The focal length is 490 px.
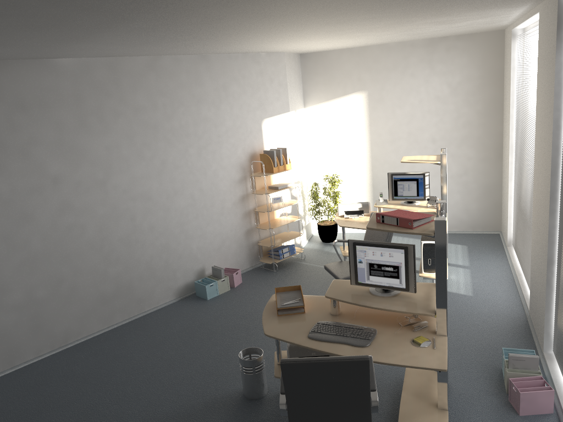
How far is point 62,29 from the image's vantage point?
313 centimetres

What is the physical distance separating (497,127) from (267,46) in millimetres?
3693

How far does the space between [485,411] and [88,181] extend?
4.35m

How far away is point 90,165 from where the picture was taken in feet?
17.2

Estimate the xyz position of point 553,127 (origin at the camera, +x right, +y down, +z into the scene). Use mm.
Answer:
(2109, -646, 3783)

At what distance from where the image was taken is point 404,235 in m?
7.89

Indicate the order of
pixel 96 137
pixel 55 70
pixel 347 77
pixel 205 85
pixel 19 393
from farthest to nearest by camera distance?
pixel 347 77
pixel 205 85
pixel 96 137
pixel 55 70
pixel 19 393

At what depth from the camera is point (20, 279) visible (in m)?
4.88

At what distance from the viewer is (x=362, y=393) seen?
275 centimetres

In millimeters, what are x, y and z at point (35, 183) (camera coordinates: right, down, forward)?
(-2462, -278, 4880)

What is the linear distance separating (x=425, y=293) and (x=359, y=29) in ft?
9.17

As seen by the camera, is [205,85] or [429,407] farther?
[205,85]

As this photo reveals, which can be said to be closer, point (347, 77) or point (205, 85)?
point (205, 85)

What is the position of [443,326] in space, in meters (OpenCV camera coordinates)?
(1.12, 0.80, 3.36)

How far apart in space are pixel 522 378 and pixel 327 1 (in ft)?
10.1

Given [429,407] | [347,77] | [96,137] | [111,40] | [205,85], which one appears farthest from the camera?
[347,77]

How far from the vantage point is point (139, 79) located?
5.54m

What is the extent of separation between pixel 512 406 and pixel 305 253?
163 inches

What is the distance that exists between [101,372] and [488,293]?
4.24 metres

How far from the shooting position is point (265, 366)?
179 inches

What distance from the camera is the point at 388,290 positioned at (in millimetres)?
3769

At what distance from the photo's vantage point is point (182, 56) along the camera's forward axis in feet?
19.4

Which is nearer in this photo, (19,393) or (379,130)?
(19,393)
